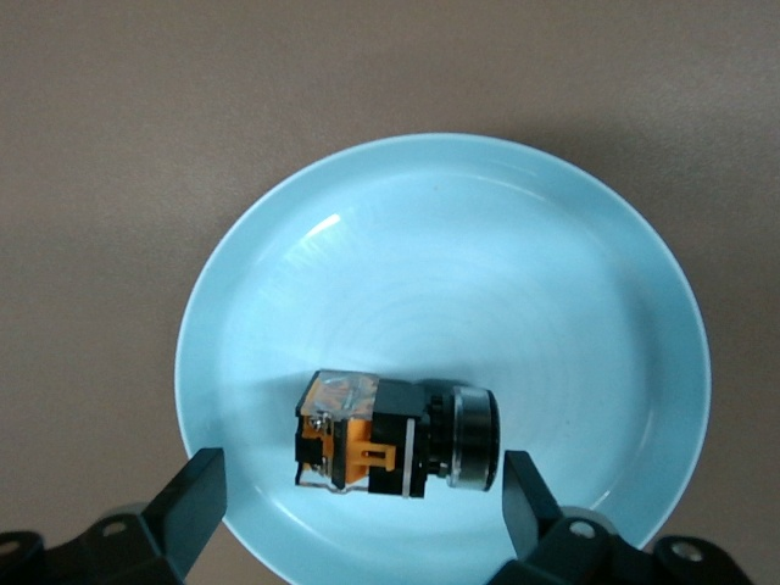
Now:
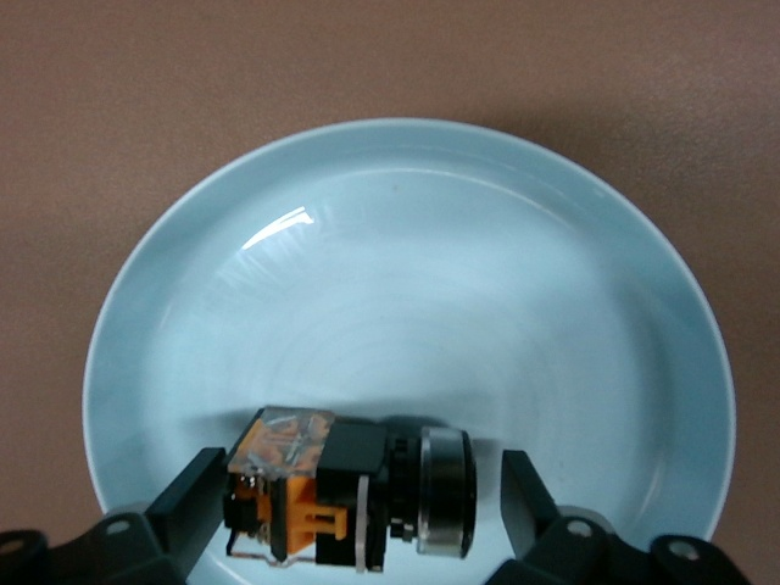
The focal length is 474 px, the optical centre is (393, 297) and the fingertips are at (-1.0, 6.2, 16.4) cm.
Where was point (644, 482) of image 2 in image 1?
[637, 436]
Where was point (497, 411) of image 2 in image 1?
[515, 375]
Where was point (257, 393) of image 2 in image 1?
[314, 358]
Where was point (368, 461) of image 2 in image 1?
[413, 408]
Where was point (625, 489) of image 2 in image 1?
[622, 442]
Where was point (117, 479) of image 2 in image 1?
[199, 428]
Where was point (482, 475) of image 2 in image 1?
[504, 425]
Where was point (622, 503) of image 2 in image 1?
[619, 454]
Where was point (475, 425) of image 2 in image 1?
[497, 387]
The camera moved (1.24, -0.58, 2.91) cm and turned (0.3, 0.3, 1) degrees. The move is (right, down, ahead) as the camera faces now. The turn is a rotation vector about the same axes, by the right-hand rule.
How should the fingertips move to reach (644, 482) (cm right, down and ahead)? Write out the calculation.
Same point in image 1: (637, 436)
Lens distortion: small
With the camera's turn undone = (637, 436) rotated by (-0.3, -0.3, -1) degrees = (637, 434)
Shift in y = 434 - 482 = -48 px
Pixels from centre = 434 - 297 = 137 px
Depth = (focal length × move down - pixels from centre × move ahead) / shift = (474 × (-0.58) - 137 × 2.91) / (-48) = (-274.92 - 398.67) / (-48) = -673.59 / (-48) = 14.0 cm
Right of the camera = (x - centre x) × depth / focal length = (644 - 393) × 14.0 / 474 = 7.4 cm
Down from the camera = (y - centre y) × depth / focal length = (482 - 297) × 14.0 / 474 = 5.5 cm
Offset = (right, down, depth) - fingertips = (7.4, 5.5, 14.0) - (-1.0, 6.2, 16.4) = (8.4, -0.7, -2.4) cm
Would closing now pinch that exact spot? no
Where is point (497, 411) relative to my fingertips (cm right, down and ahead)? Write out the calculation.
Same point in image 1: (515, 375)
Lens distortion: small
With the camera's turn undone = (515, 375) rotated by (-0.3, -0.3, -1) degrees = (514, 375)
Shift in y = 375 - 411 = -36 px
Pixels from centre = 375 - 297 = 78 px
Depth = (focal length × move down - pixels from centre × move ahead) / shift = (474 × (-0.58) - 78 × 2.91) / (-36) = (-274.92 - 226.98) / (-36) = -501.9 / (-36) = 13.9 cm
Right of the camera = (x - centre x) × depth / focal length = (497 - 393) × 13.9 / 474 = 3.0 cm
Down from the camera = (y - centre y) × depth / focal length = (411 - 297) × 13.9 / 474 = 3.3 cm
Offset = (right, down, depth) - fingertips = (3.0, 3.3, 13.9) - (-1.0, 6.2, 16.4) = (4.0, -2.9, -2.5) cm
Would closing now pinch that exact spot? no
